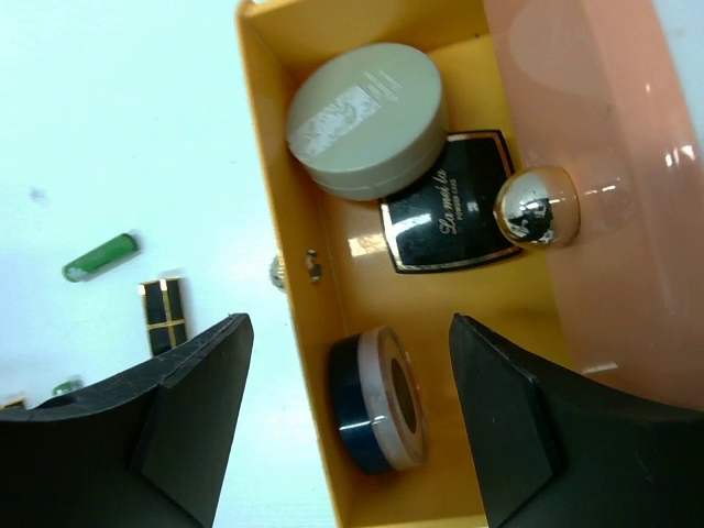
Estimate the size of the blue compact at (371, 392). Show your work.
True size ≈ 5.8 cm
Endpoints: (353, 337), (397, 470)
Size in pixels = sqrt((397 - 353)^2 + (470 - 337)^2) = 140 px
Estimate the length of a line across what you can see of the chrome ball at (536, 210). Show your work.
True size ≈ 2.6 cm
Endpoints: (532, 168), (540, 249)
Size in pixels = sqrt((540 - 532)^2 + (249 - 168)^2) = 81 px
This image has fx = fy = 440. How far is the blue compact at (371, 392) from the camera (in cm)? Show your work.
Depth = focal length * true size / size in pixels = 440 * 5.8 / 140 = 18.2 cm
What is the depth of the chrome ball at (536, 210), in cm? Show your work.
Depth = focal length * true size / size in pixels = 440 * 2.6 / 81 = 14.1 cm
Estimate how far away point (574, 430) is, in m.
0.064
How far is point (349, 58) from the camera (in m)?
0.207
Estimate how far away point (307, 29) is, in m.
0.192
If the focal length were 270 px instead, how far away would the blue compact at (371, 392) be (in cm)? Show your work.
Depth = focal length * true size / size in pixels = 270 * 5.8 / 140 = 11.2 cm
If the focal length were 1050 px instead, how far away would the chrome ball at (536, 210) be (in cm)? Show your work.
Depth = focal length * true size / size in pixels = 1050 * 2.6 / 81 = 33.7 cm
